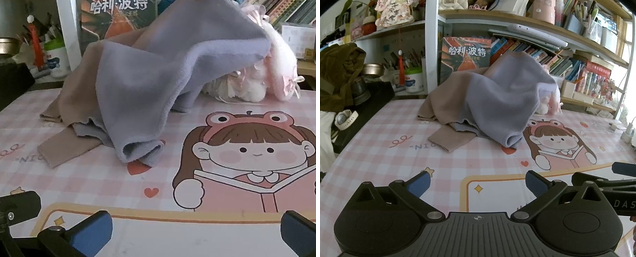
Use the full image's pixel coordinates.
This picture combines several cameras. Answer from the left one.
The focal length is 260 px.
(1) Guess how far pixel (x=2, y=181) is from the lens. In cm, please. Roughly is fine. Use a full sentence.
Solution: In this image, the depth of pixel (x=2, y=181) is roughly 34 centimeters.
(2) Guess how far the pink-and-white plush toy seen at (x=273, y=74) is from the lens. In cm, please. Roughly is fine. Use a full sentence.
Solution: In this image, the depth of the pink-and-white plush toy seen at (x=273, y=74) is roughly 40 centimeters.
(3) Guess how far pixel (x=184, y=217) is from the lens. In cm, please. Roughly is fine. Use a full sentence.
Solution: In this image, the depth of pixel (x=184, y=217) is roughly 26 centimeters.
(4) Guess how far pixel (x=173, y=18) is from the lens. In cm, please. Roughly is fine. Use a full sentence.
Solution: In this image, the depth of pixel (x=173, y=18) is roughly 44 centimeters.
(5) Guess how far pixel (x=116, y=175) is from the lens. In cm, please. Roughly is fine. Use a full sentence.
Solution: In this image, the depth of pixel (x=116, y=175) is roughly 33 centimeters.
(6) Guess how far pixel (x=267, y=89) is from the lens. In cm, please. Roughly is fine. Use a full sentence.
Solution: In this image, the depth of pixel (x=267, y=89) is roughly 42 centimeters.
